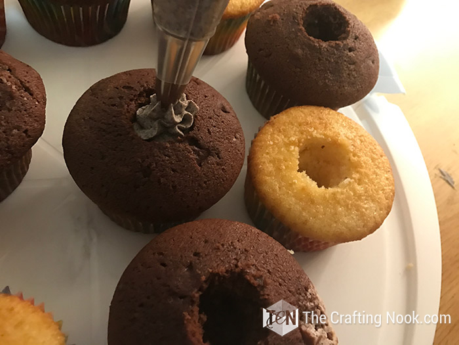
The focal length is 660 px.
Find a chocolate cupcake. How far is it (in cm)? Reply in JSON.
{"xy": [212, 290], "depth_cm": 23.7}
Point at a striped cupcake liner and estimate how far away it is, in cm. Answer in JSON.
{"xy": [141, 225], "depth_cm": 27.1}
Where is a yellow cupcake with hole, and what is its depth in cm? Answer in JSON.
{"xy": [317, 179], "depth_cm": 29.5}
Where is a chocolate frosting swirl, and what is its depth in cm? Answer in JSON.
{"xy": [164, 119], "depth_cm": 25.3}
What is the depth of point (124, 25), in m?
0.333
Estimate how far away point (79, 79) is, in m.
0.309
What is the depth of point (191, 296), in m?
0.227
